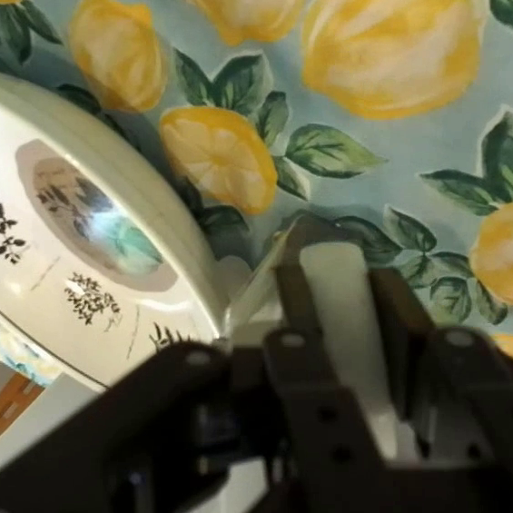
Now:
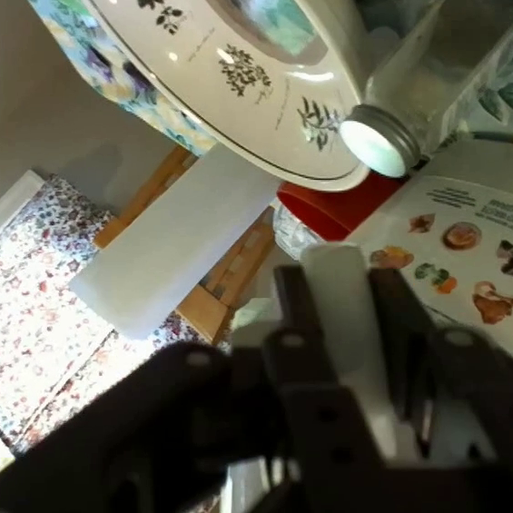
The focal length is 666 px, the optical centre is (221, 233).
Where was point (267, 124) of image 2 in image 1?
[117, 353]
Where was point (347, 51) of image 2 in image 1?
[198, 277]
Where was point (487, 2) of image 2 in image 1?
[328, 233]
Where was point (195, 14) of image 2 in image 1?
[39, 244]
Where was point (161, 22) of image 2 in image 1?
[2, 252]
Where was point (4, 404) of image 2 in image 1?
out of view
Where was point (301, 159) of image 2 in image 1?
hidden
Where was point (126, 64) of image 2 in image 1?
out of view
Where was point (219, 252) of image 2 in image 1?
hidden
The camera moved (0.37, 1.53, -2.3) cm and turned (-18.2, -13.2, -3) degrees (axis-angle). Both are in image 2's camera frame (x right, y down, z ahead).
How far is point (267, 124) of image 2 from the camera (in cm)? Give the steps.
Match in image 1: (117, 353)
Lens distortion: small
Without the rotation = (117, 353) rotated by (18.2, 13.2, 3) degrees = (272, 137)
Parallax in y = 137 - 124 = 13 px
Pixels from centre = 137 - 233 = -96 px
Depth = (focal length * move down - pixels from centre * move ahead) / parallax = (666 * 1.53 - (-96) * (-2.3)) / 13 = (1018.98 - 220.8) / 13 = 798.18 / 13 = 61.4 cm
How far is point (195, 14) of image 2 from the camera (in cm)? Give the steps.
Match in image 1: (39, 244)
Lens distortion: small
Without the rotation = (39, 244) rotated by (18.2, 13.2, 3) degrees = (199, 23)
Parallax in y = 23 - 14 = 9 px, too small to triangulate
Depth by eye ≈ 59.5 cm
